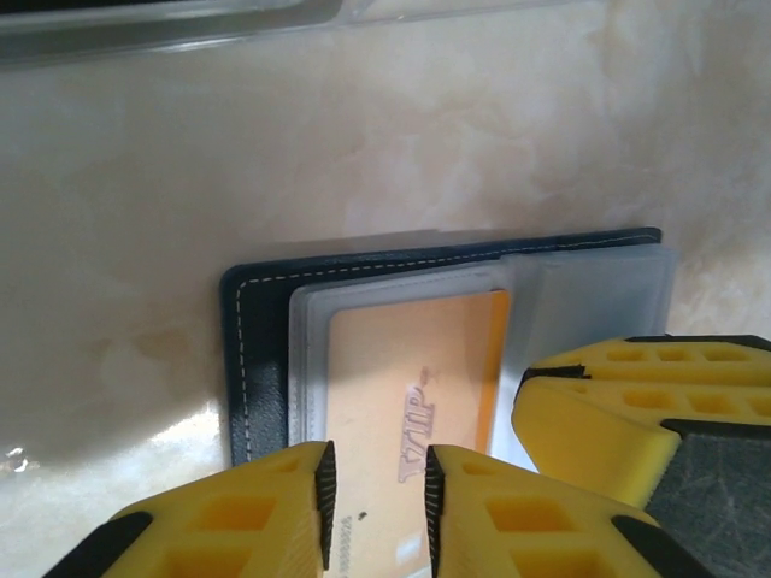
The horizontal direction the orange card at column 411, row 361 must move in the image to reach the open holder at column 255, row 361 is left.
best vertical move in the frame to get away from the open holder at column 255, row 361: down
